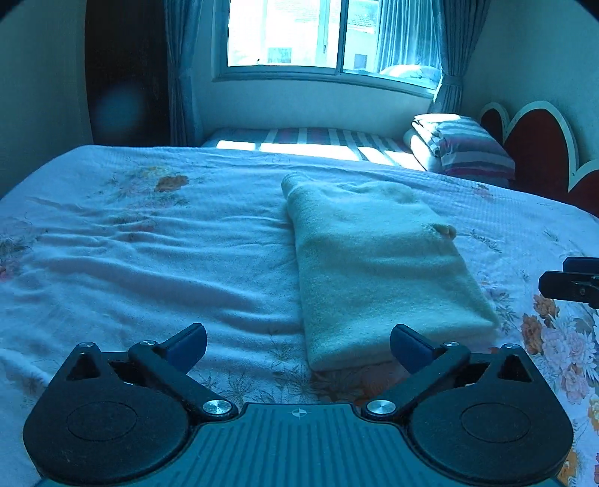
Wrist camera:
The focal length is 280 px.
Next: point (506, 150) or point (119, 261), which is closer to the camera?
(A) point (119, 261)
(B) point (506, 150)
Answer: A
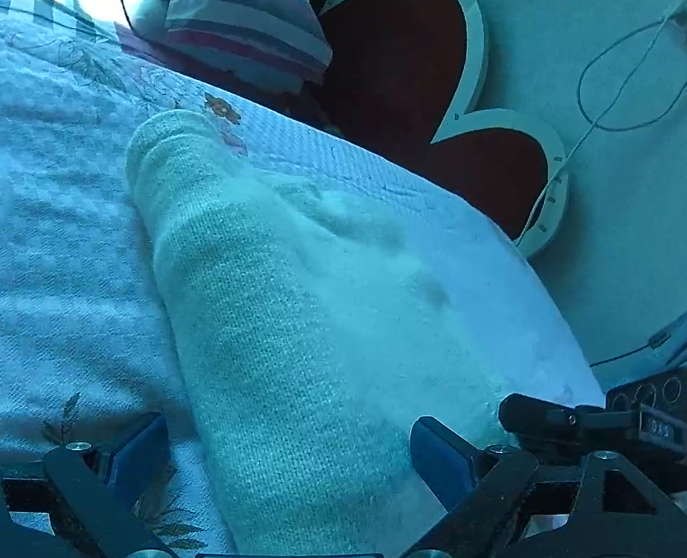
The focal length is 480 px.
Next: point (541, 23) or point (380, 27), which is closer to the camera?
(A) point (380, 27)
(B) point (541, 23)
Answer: B
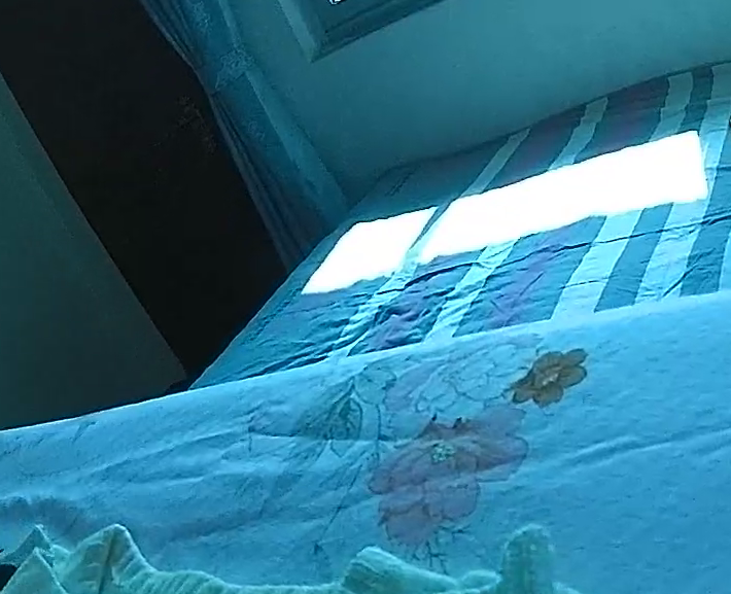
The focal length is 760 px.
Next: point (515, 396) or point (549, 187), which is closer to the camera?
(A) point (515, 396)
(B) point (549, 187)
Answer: A
